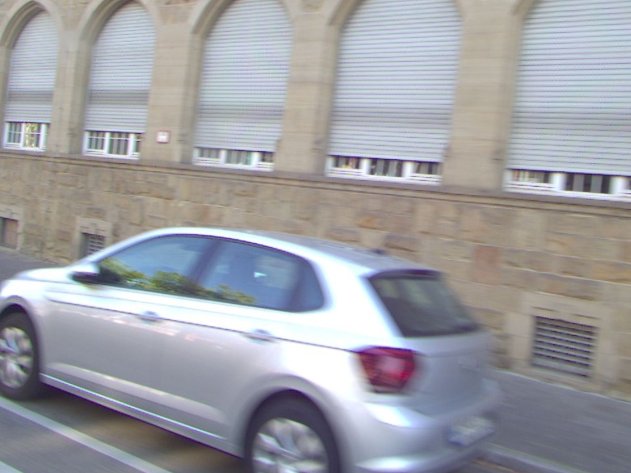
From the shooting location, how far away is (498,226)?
7576 mm

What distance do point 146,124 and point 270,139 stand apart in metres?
2.73

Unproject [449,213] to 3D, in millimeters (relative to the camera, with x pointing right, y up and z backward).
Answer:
(1632, 264, -7934)

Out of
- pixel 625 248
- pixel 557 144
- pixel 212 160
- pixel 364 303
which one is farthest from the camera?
pixel 212 160

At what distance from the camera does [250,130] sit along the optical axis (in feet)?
33.6

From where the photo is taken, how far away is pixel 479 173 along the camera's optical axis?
7.76m

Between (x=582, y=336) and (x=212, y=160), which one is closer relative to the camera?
(x=582, y=336)

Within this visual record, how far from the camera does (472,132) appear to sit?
7.81m

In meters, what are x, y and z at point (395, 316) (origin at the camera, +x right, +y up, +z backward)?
(0.43, -0.41, -3.50)

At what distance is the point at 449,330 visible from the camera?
3.75 metres

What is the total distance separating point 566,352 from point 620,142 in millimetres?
2318

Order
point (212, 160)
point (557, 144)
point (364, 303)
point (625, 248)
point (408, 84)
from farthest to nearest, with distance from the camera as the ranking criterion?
point (212, 160)
point (408, 84)
point (557, 144)
point (625, 248)
point (364, 303)

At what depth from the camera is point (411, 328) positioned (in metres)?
3.54

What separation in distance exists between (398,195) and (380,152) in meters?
0.82

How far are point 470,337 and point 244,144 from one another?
6.98 m

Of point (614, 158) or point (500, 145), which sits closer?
point (614, 158)

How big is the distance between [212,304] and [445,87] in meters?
5.42

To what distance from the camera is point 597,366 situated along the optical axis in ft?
22.6

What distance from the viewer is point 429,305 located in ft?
13.9

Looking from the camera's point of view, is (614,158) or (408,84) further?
(408,84)

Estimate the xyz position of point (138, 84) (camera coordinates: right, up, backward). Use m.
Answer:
(-3.07, 2.55, -11.82)

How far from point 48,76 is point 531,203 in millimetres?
10048

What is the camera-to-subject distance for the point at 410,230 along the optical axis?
8.23 metres
